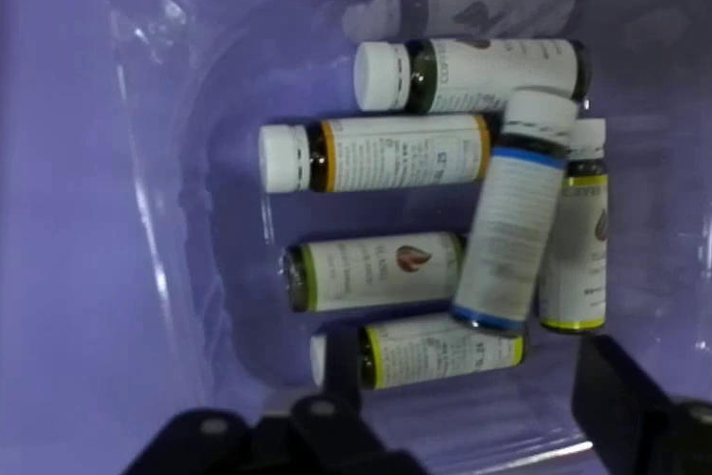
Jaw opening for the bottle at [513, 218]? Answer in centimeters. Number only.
2.4
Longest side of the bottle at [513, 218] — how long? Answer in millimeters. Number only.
79
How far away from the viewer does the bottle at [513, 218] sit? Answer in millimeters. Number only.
222
